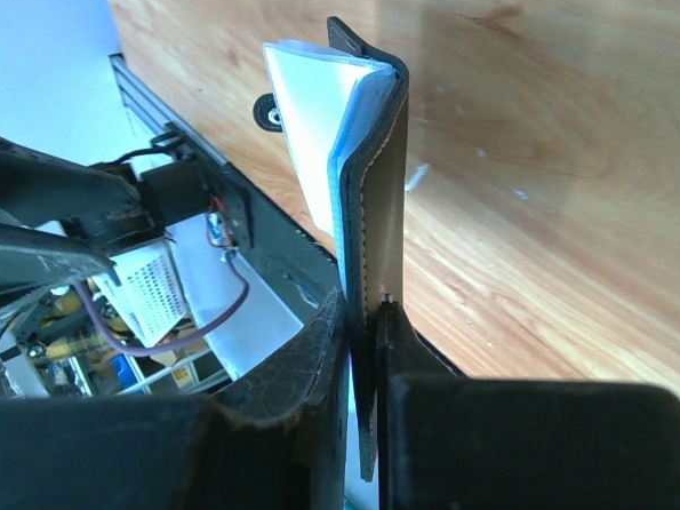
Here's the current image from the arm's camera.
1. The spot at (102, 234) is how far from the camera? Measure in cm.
47.2 cm
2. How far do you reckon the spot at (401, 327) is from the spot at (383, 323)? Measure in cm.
0.6 cm
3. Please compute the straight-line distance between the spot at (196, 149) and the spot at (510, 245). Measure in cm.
41.8 cm
